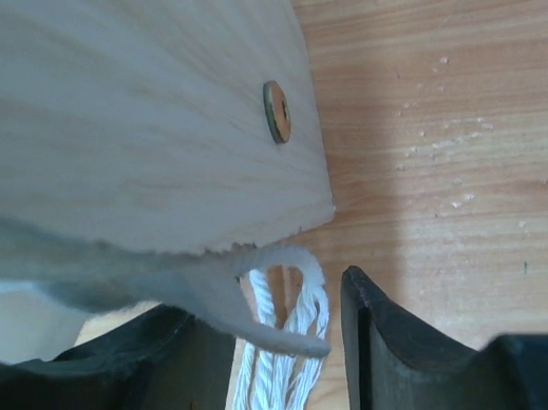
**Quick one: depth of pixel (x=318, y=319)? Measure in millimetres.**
181

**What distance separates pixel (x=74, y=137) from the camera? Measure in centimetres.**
7

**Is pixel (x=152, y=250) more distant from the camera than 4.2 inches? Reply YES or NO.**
NO

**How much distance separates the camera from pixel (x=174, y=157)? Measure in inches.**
4

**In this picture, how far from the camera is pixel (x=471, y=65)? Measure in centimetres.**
17

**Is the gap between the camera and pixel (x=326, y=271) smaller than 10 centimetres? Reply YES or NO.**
NO

